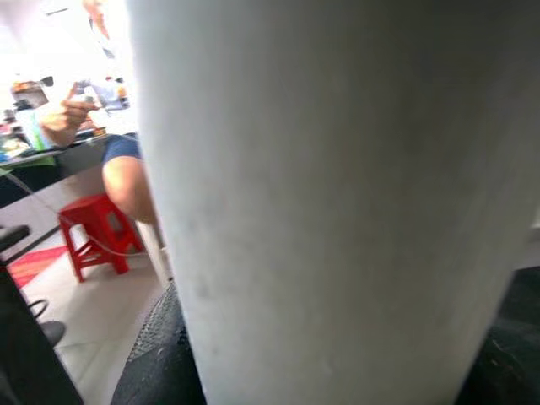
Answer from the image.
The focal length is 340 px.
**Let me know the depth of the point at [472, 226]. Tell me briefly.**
Roughly 4.6 centimeters.

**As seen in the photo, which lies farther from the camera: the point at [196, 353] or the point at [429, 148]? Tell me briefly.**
The point at [196, 353] is further.

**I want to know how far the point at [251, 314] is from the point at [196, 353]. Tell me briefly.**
Straight line: 1.7 centimeters.

